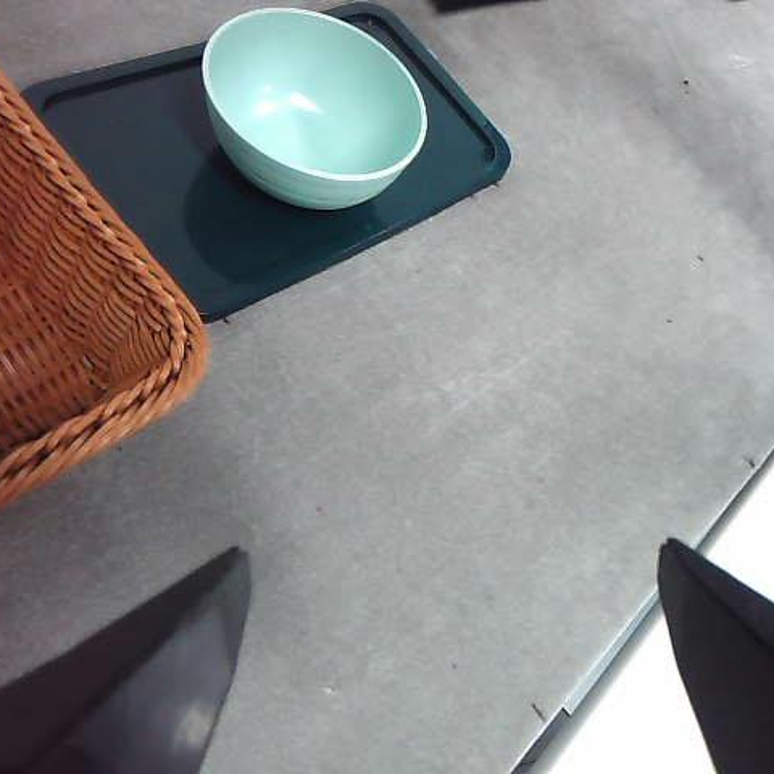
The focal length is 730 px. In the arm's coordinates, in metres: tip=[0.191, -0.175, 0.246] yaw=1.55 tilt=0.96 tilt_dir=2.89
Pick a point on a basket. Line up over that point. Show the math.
Basket: pixel (42, 323)
Going straight down, the gripper lands at: (290, 738)
Error right in the picture: about -0.133 m
Error up in the picture: about 0.164 m
Picture right, in the arm's axes = (cos(yaw), sin(yaw)) = (cos(1.55), sin(1.55)) = (0.021, 1.000)
Picture up, in the arm's axes = (-sin(yaw), cos(yaw)) = (-1.000, 0.021)
Move = error right * picture right + error up * picture up = -0.133 * (0.021, 1.000) + 0.164 * (-1.000, 0.021) = (-0.167, -0.130) m
New position = tip + move = (0.191, -0.175) + (-0.167, -0.130) = (0.024, -0.305) m
Length of the move = sqrt((-0.167)^2 + (-0.130)^2) = 0.212 m
Lined up before moving (within 0.02 m)? 0.212 >= 0.02, so no
